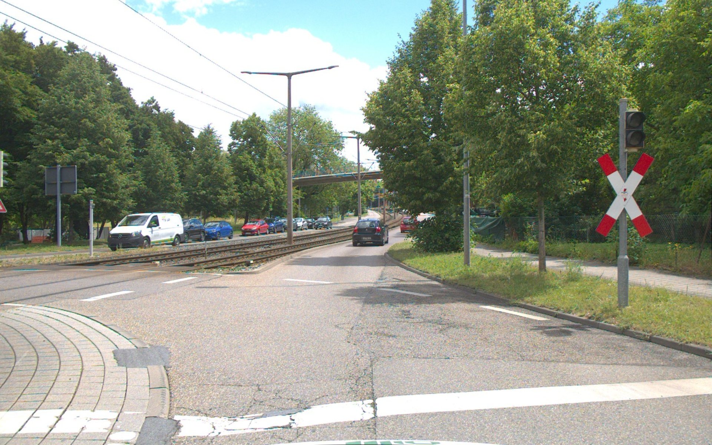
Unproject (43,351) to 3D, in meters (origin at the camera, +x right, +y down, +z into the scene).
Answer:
(-3.45, 1.37, 6.50)

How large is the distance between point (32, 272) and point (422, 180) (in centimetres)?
1287

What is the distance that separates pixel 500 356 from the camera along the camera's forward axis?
6.90 meters

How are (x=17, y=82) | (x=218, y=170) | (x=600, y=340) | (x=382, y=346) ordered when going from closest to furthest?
(x=382, y=346) → (x=600, y=340) → (x=17, y=82) → (x=218, y=170)

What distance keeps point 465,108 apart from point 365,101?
10027 mm

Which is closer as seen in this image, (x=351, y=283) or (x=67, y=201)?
(x=351, y=283)

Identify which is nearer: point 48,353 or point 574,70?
point 48,353

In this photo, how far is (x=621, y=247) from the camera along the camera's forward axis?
1636 centimetres

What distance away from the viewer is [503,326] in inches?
342

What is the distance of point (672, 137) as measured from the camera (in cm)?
2029

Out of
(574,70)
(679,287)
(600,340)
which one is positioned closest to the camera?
(600,340)

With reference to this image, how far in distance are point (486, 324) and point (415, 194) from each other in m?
13.5

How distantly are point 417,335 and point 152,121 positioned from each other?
55.6m

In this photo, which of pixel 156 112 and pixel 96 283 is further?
pixel 156 112

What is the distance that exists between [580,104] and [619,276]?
3.63 metres

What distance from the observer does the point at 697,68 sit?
1779cm

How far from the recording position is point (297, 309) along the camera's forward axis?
10127mm

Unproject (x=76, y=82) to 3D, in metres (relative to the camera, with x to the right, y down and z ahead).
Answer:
(-16.98, -7.74, 35.67)

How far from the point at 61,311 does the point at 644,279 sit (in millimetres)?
10954

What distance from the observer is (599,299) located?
9.73 metres

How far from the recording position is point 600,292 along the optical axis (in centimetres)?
1030

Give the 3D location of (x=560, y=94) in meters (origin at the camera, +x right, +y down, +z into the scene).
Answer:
(4.33, -2.59, 13.05)

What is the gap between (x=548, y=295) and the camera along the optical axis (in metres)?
10.8
